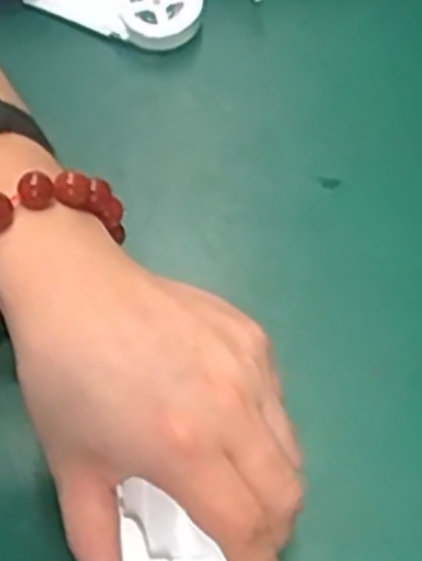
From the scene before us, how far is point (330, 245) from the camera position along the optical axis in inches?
16.93

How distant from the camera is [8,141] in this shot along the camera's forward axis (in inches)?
13.81

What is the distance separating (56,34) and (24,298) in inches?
8.72

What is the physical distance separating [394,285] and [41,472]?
18.7 cm

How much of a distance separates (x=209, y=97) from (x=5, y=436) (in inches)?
8.09

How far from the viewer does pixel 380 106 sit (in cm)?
45.9

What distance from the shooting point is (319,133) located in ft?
1.49

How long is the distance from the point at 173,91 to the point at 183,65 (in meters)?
0.01

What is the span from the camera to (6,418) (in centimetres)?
38.3

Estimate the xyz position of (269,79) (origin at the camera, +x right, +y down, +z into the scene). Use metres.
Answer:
(0.030, -0.102, 0.466)

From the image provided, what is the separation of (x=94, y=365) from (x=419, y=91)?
0.25 meters

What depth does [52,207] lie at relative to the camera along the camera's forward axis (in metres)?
0.33

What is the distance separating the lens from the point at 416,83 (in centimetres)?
46.2

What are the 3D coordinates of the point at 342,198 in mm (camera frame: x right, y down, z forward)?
(64, -39, 437)

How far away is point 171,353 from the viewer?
304 millimetres

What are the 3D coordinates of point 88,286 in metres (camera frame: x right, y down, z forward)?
(-0.045, 0.002, 0.315)

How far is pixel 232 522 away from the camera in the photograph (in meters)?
0.29
